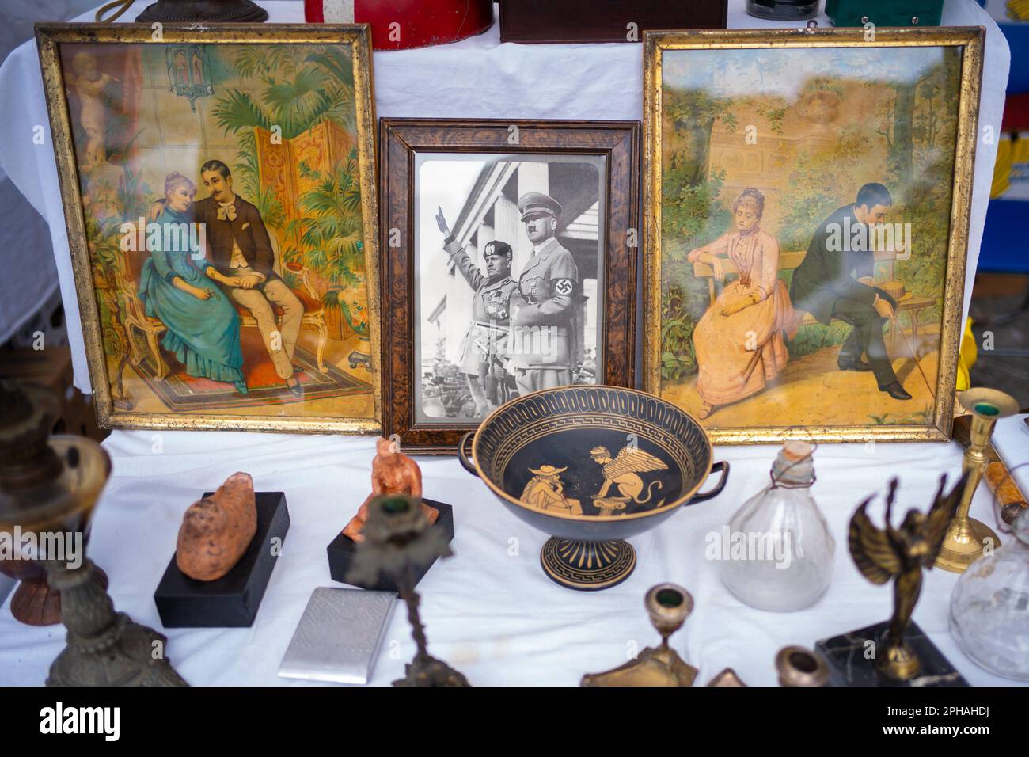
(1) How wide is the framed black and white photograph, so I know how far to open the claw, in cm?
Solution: Around 26.2cm, I'd say.
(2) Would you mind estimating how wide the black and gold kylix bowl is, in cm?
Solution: Around 24.4cm across.
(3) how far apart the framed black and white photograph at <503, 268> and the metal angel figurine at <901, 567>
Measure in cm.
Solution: The distance is about 48.6cm.
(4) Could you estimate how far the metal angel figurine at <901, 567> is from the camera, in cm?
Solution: I'd say 94.3cm.
